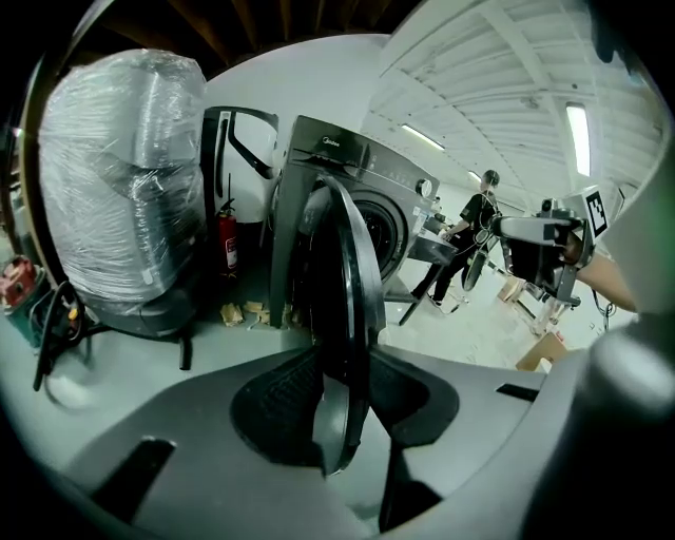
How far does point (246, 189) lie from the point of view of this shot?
93.7 centimetres
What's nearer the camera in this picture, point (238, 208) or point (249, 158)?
Point (249, 158)
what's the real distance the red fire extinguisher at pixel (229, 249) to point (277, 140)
105.4 centimetres
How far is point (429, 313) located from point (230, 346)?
188.9 centimetres
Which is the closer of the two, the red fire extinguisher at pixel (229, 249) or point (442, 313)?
The red fire extinguisher at pixel (229, 249)
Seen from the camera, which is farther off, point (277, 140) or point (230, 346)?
Point (277, 140)
